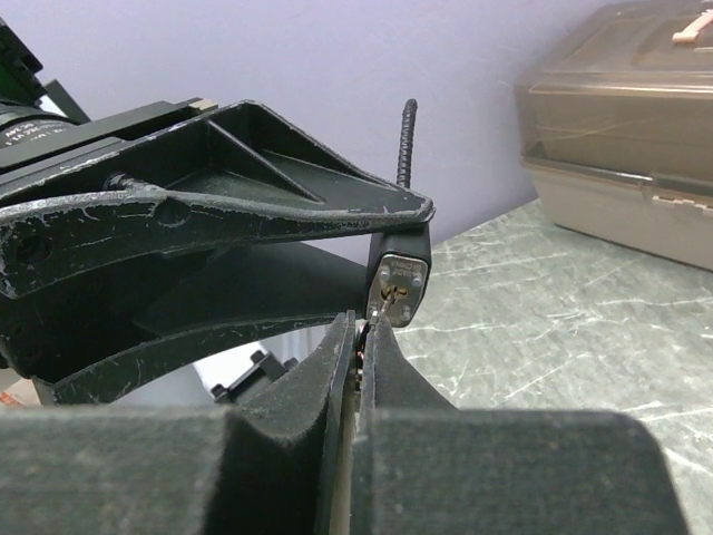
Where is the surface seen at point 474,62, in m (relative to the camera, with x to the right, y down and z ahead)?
(0.152, -0.265, 0.615)

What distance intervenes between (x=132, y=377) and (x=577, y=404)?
1.384 feet

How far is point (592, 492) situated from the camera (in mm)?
29

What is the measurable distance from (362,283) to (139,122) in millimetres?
93

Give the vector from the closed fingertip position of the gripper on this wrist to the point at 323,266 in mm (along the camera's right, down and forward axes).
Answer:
(-15, -18, 42)

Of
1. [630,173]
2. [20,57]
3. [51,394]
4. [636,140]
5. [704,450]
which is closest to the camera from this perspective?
[51,394]

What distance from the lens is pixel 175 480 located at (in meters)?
0.03

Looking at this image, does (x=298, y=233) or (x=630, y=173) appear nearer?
(x=298, y=233)

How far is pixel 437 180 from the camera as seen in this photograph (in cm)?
70.6

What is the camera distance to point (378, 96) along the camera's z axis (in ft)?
2.06

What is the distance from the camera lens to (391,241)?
15.3cm

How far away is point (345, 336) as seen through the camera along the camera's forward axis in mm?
121

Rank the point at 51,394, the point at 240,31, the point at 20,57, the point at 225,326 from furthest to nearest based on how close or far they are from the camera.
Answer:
the point at 240,31 → the point at 20,57 → the point at 225,326 → the point at 51,394

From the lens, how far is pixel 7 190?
117 millimetres

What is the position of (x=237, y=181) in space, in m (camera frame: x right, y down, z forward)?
(-0.039, -0.029, 0.163)

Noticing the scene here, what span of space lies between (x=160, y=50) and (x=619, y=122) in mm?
509

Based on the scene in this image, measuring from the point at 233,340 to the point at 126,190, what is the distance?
63 mm

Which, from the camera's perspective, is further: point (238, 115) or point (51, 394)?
point (238, 115)

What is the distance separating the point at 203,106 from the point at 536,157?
493 mm

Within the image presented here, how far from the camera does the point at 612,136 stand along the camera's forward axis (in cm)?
47.8

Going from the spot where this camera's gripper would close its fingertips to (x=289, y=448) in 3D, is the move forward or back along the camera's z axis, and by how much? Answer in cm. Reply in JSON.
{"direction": "back", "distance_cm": 10.6}

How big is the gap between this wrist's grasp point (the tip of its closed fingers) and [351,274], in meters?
0.04

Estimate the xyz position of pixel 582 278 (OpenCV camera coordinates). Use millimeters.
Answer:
(268, 13, 560)

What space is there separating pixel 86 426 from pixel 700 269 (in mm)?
603

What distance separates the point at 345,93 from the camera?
2.036ft

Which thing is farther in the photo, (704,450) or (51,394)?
(704,450)

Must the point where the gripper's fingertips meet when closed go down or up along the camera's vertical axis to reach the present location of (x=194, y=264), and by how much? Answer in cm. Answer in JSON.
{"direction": "up", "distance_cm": 1.9}
